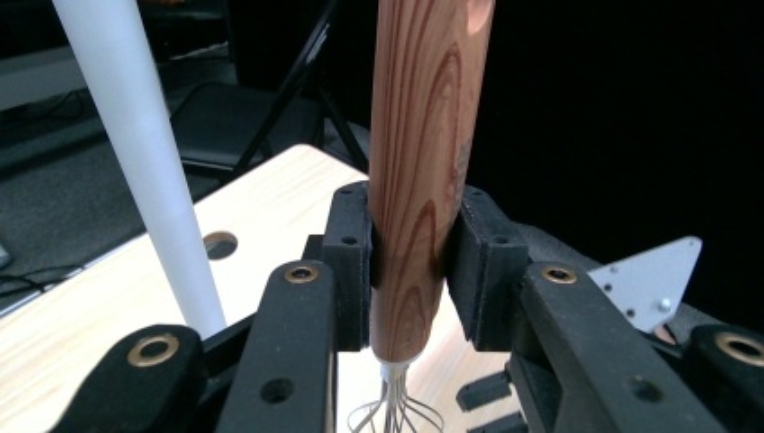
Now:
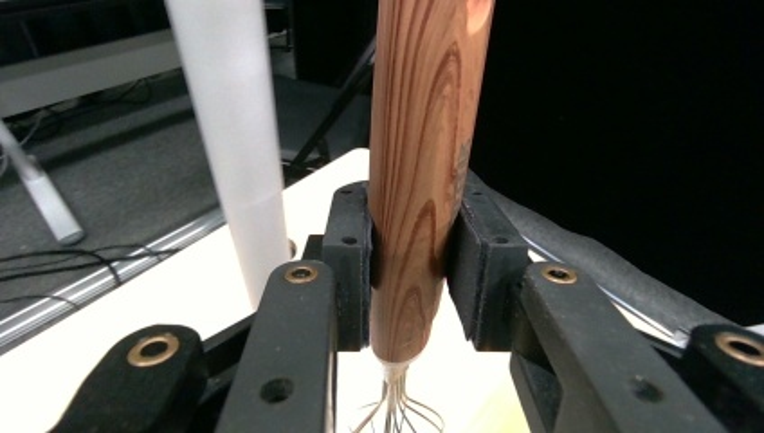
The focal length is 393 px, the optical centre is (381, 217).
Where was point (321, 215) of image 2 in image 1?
[261, 209]
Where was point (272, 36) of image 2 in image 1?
[213, 48]
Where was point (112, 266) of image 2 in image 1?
[45, 289]
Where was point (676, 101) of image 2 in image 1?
[595, 92]
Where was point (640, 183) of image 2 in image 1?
[572, 170]
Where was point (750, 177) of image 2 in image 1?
[662, 158]
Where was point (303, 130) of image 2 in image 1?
[245, 134]
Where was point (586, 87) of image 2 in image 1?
[516, 83]
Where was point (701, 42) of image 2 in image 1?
[610, 38]
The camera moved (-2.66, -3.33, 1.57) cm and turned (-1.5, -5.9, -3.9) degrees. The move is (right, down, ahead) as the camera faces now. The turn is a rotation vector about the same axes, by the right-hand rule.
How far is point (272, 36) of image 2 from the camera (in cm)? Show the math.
Match in image 1: (213, 48)
Lens distortion: small
With the camera's turn undone = (213, 48) rotated by (1.5, 5.9, 3.9) degrees = (269, 33)
Shift in x = 269 - 272 = -3 px, too small to triangulate
Estimated depth ~ 228.6 cm
